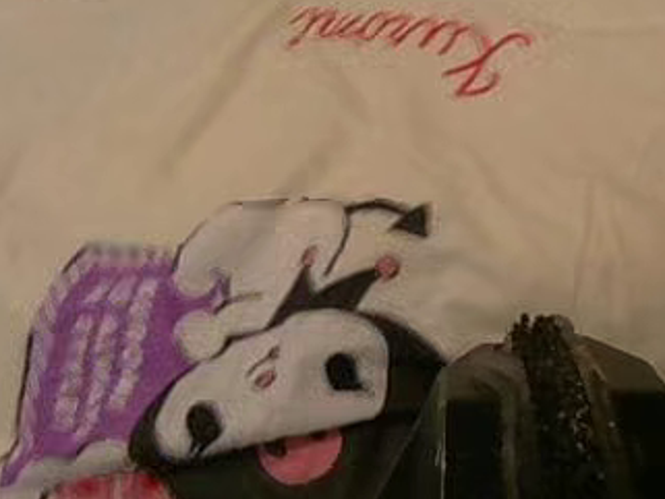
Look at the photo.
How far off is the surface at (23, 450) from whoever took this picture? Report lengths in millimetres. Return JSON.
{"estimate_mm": 404}

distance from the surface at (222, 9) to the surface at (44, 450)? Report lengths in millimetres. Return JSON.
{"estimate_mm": 286}

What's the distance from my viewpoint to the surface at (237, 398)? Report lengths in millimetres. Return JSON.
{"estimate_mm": 383}

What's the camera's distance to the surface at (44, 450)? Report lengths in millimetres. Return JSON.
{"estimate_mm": 400}

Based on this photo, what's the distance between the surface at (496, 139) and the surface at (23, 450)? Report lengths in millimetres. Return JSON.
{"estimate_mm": 266}

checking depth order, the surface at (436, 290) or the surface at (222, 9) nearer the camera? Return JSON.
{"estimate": "surface at (436, 290)"}

